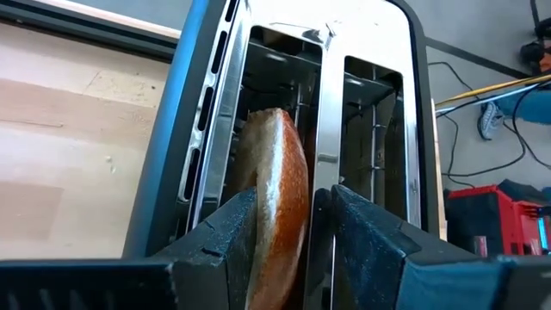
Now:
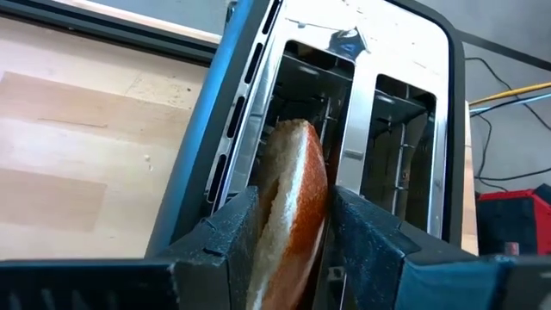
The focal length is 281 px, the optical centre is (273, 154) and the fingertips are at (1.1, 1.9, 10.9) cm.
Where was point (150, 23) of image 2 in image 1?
[108, 17]
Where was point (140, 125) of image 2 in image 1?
[101, 124]
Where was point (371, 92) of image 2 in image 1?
[340, 75]
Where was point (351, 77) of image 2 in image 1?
[319, 62]
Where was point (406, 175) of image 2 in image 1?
[381, 155]
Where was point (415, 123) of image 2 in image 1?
[384, 104]
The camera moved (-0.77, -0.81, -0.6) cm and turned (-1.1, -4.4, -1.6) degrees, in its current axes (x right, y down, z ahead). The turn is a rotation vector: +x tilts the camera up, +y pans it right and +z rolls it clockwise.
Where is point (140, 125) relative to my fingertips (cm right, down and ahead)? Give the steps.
In image 1: (101, 124)
Lens distortion: small, but the point shifts too little to triangulate reliably
Estimated depth ≈ 27.3 cm
Right of the camera = (x − centre x) × depth / focal length = (140 − 273) × 27.3 / 281 = -12.9 cm
Down from the camera = (y − centre y) × depth / focal length = (125 − 154) × 27.3 / 281 = -2.8 cm
Offset = (right, down, depth) − fingertips = (-12.9, -2.8, 27.3) − (1.1, 1.9, 10.9) = (-14.0, -4.7, 16.4) cm
Between the fingers? no
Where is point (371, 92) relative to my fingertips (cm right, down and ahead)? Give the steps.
In image 1: (340, 75)
Lens distortion: small
Corrected for the turn = (340, 75) rotated by (1.1, 4.4, 1.6) degrees = (366, 70)
Shift in y = 70 − 92 = -22 px
Pixels from centre = 70 − 154 = -84 px
Depth = (focal length × move down − pixels from centre × move ahead) / shift = (281 × (-0.81) − (-84) × (-0.6)) / (-22) = (-227.61 − 50.4) / (-22) = -278.01 / (-22) = 12.6 cm
Right of the camera = (x − centre x) × depth / focal length = (371 − 273) × 12.6 / 281 = 4.4 cm
Down from the camera = (y − centre y) × depth / focal length = (92 − 154) × 12.6 / 281 = -2.8 cm
Offset = (right, down, depth) − fingertips = (4.4, -2.8, 12.6) − (1.1, 1.9, 10.9) = (3.3, -4.7, 1.7) cm
Between the fingers? no
